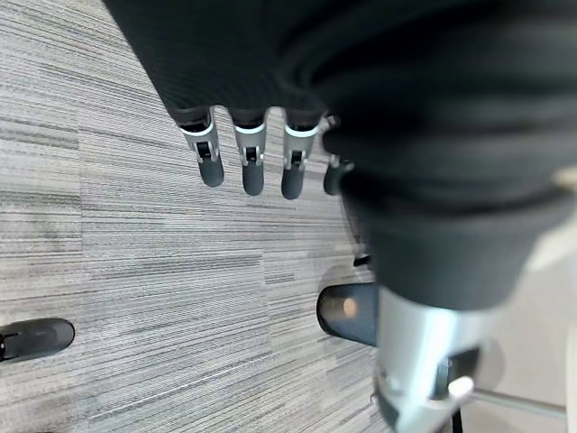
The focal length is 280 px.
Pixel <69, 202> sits 498 millimetres from the camera.
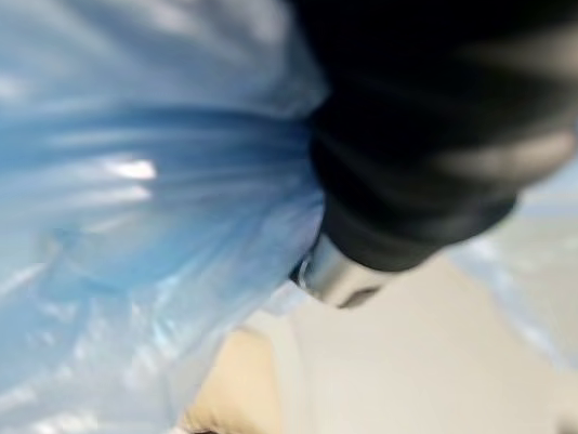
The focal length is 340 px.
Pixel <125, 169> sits 85 millimetres from the camera.
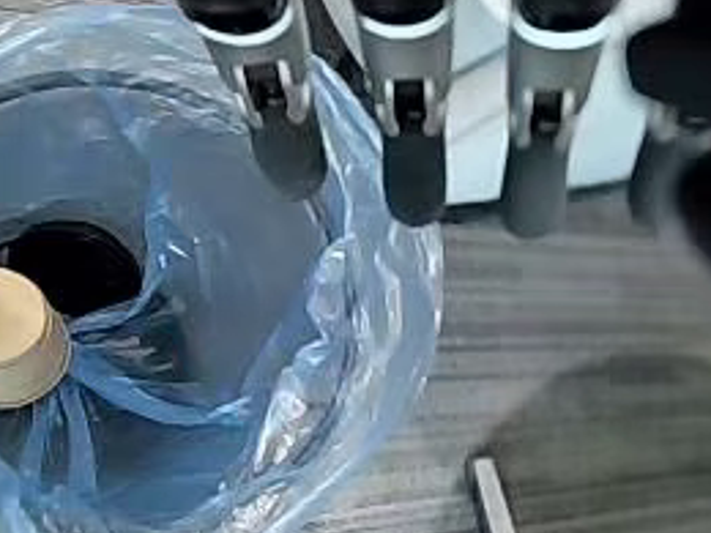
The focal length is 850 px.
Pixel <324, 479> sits 389 millimetres from the camera.
